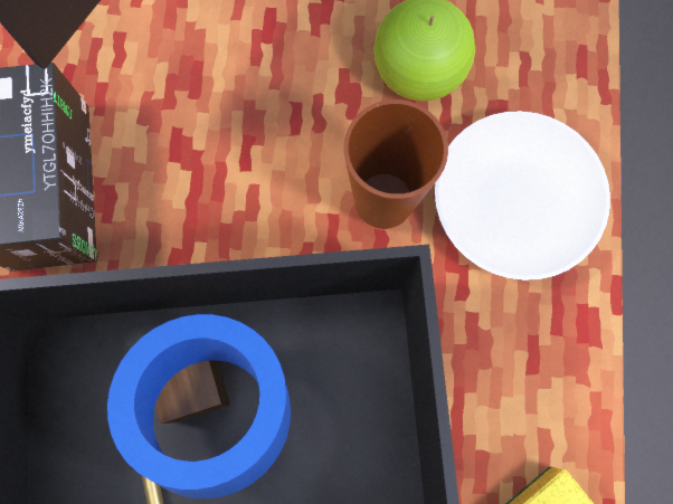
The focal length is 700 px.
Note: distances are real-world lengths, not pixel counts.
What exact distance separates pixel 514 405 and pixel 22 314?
369 mm

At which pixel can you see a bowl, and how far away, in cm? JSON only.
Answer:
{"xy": [522, 196], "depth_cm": 56.1}

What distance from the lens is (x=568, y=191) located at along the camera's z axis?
0.559 meters

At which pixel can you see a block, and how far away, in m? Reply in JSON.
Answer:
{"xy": [192, 392], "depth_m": 0.484}

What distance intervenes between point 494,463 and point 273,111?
1.072 feet

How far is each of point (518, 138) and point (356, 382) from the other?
0.764ft

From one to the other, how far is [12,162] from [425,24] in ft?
1.009

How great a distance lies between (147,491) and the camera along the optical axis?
1.642 feet

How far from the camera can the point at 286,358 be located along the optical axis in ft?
1.746

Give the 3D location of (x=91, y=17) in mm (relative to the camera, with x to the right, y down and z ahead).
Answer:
(-205, -196, 599)

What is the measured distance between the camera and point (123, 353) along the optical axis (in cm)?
53.3

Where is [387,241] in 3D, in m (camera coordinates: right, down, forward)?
(0.040, -0.008, 0.556)

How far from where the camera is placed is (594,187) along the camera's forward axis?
0.546 metres

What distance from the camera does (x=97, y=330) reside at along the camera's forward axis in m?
0.537

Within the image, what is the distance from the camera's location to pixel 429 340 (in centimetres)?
41.9

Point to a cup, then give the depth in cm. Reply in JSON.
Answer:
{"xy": [392, 160], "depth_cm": 53.9}

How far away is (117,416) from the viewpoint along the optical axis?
0.422 m
